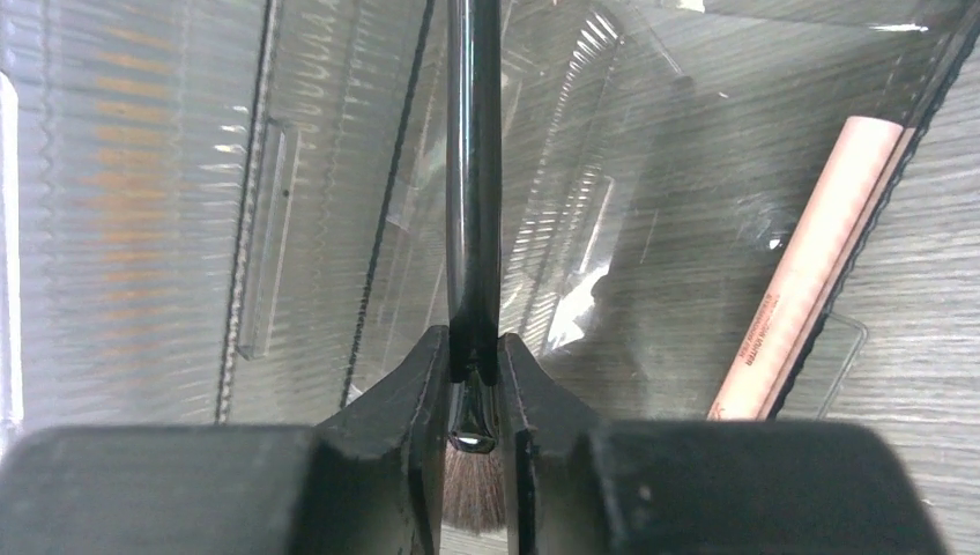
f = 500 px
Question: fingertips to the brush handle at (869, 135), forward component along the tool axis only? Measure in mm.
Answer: 31

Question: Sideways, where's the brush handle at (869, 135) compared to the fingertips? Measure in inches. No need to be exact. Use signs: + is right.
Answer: 4

